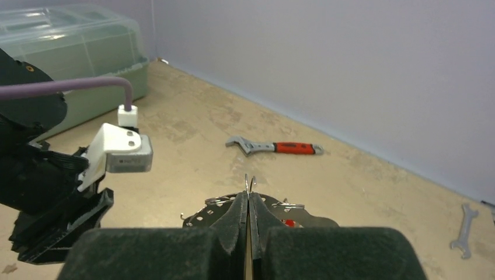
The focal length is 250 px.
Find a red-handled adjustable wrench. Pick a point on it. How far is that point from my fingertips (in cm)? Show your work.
Where the fingertips would meet: pixel (248, 188), depth ≈ 14.8 cm
Red-handled adjustable wrench: pixel (250, 147), depth ≈ 62.7 cm
Forward = object depth − fingertip depth = 62.7 − 14.8 = 47.9 cm
Right of the fingertips ≈ -0.3 cm
Down from the fingertips ≈ -1.7 cm
Distance = √(forward² + right² + down²) = √(47.9² + (-0.3)² + (-1.7)²) = 47.9 cm
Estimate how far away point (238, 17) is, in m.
0.728
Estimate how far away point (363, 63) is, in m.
0.622
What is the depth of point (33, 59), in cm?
47.3
